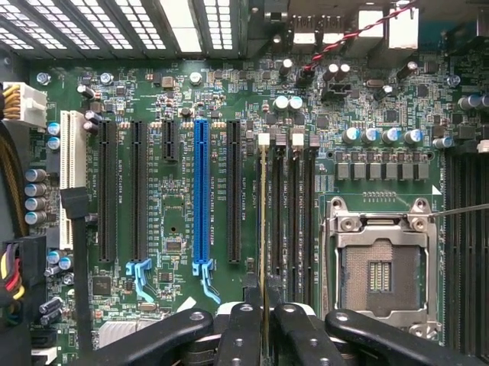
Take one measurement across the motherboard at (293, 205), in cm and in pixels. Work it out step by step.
True size ≈ 26.8 cm
Edges: (36, 212), (443, 202)
Apparent size = √((443 − 36)² + (212 − 202)²) = 407 px
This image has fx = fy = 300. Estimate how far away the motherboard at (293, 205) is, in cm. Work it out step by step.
Distance = focal length × true size ÷ apparent size = 300 × 26.8 ÷ 407 = 19.8 cm
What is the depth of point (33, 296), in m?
0.18
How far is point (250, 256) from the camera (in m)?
0.20
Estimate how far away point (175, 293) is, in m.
0.20
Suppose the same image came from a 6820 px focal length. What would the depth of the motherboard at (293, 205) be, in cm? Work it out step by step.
Distance = focal length × true size ÷ apparent size = 6820 × 26.8 ÷ 407 = 449.1 cm
